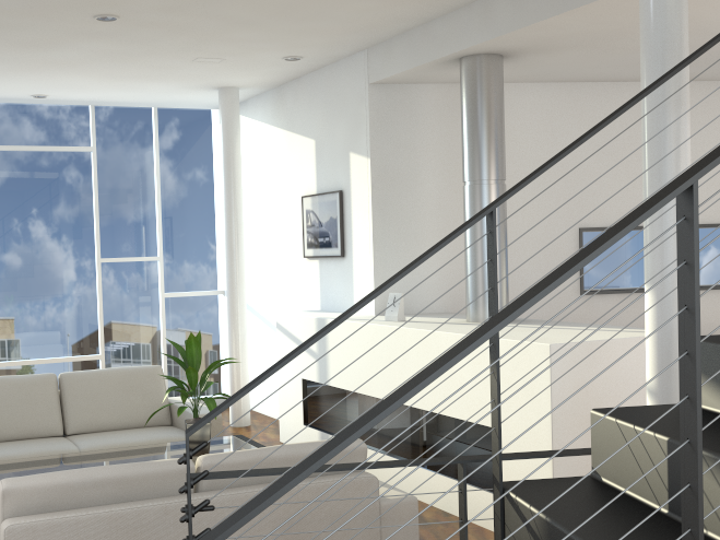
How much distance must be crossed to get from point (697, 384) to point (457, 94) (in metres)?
4.52

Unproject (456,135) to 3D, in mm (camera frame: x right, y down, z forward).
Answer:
(567, -800, 5813)

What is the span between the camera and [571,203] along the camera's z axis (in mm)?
5965

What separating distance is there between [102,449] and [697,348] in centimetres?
417

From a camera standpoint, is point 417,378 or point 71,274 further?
point 71,274

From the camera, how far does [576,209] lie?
5973mm

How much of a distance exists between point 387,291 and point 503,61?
150cm

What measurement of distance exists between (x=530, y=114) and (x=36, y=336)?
3.96 m

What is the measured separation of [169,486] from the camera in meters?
3.14

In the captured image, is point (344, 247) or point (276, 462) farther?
point (344, 247)

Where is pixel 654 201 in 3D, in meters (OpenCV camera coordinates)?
(0.43, -0.10, 1.46)

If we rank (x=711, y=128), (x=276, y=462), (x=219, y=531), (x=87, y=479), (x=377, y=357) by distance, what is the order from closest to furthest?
(x=219, y=531)
(x=87, y=479)
(x=276, y=462)
(x=377, y=357)
(x=711, y=128)

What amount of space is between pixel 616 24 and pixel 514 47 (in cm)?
56

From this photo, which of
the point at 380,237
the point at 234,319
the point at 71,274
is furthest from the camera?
the point at 71,274

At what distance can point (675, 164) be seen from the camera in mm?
3177

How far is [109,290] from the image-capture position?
7446mm

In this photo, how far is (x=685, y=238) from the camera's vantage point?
4.85ft

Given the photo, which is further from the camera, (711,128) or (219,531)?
(711,128)

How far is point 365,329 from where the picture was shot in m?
5.18

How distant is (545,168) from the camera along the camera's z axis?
2326mm

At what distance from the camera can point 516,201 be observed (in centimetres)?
589

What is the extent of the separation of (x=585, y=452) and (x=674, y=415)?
0.92ft

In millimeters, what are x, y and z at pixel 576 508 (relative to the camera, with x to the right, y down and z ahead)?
(466, 516, 2119)
